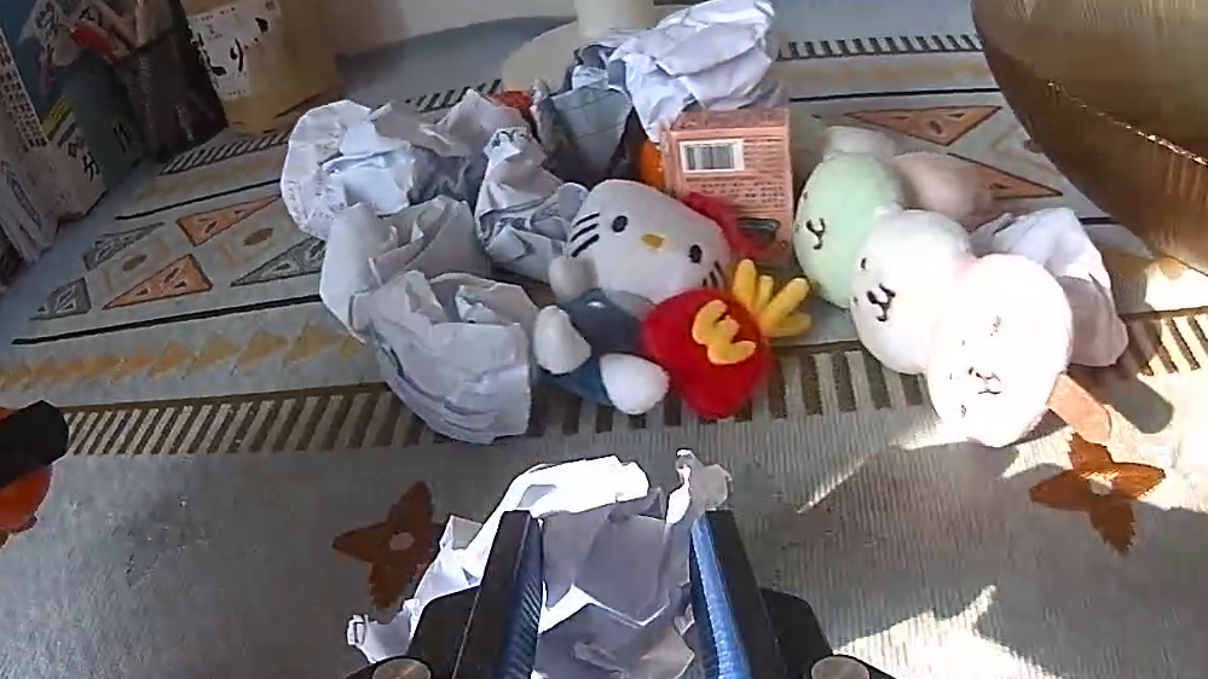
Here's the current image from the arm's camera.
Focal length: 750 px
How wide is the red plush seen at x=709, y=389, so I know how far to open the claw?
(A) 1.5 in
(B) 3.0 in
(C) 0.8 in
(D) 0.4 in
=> (A) 1.5 in
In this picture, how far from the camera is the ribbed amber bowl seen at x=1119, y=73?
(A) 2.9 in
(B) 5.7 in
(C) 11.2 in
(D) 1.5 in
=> (C) 11.2 in
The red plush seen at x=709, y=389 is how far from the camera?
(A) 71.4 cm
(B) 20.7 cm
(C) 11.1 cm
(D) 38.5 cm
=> (B) 20.7 cm
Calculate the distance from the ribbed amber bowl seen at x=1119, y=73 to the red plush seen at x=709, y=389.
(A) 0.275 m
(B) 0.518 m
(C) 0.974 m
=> (A) 0.275 m
